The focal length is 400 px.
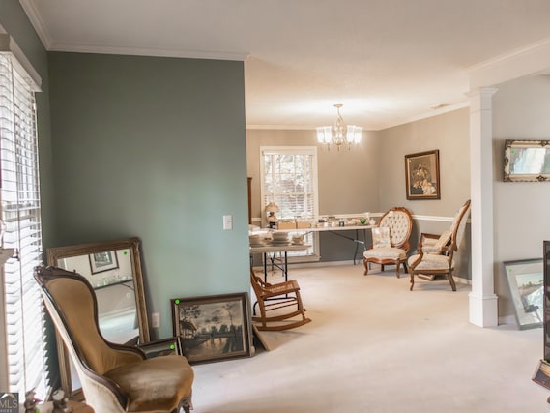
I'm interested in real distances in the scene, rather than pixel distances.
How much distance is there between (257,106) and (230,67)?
2127 mm

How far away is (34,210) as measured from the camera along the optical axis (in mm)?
2475

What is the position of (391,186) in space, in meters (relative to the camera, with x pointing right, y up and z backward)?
(2.19, 0.38, -7.55)

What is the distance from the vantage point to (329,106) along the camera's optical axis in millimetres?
5681

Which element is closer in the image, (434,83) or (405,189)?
(434,83)

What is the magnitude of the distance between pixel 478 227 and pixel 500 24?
195cm

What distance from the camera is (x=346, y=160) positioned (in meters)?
7.63

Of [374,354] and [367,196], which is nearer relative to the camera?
[374,354]

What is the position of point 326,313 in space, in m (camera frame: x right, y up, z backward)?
(0.59, -1.24, -4.63)

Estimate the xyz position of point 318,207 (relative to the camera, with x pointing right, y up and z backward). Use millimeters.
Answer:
(809, -17, -7476)

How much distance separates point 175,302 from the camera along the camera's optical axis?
3.31 m

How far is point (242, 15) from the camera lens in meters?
2.65

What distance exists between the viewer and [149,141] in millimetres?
3282

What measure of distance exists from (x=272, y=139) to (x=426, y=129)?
8.58 feet

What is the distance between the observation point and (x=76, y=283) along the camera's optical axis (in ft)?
7.22

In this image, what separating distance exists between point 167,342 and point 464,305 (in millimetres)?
3773

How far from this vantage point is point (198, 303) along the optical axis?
3.36 m

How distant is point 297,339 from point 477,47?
3056 mm

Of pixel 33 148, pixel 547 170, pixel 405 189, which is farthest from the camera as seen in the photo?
pixel 405 189

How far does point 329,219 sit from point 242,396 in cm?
498

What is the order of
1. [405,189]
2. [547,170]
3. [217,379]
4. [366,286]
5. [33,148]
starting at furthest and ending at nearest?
[405,189]
[366,286]
[547,170]
[217,379]
[33,148]

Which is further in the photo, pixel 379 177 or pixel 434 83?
pixel 379 177

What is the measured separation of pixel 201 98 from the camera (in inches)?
133
